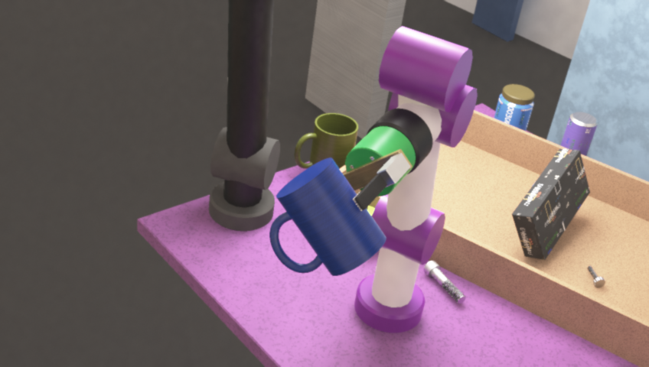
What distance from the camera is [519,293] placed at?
1.378 m

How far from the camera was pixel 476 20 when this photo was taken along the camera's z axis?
4.721 metres

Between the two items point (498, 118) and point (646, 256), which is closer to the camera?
point (646, 256)

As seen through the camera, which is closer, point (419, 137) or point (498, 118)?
point (419, 137)

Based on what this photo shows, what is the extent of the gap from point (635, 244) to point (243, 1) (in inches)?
33.02

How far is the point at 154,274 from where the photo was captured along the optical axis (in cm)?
275.5

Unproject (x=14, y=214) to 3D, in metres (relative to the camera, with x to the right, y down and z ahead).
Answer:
(-1.030, 0.103, 2.913)

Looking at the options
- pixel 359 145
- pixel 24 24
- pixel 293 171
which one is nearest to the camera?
pixel 359 145

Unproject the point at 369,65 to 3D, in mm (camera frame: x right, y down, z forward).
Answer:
(175, -463, 3428)

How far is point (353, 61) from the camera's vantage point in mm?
3494

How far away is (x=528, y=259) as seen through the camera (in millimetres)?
1488

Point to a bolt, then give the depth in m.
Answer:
(598,280), 1.437 m

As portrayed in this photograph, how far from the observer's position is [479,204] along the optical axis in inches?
63.29

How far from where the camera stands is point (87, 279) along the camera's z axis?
2.696 m

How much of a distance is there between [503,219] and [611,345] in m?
0.334

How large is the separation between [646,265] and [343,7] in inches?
85.23

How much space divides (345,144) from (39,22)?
298.0 centimetres

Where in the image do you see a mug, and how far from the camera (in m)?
(328,141), 1.547 m

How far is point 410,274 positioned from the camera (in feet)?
4.156
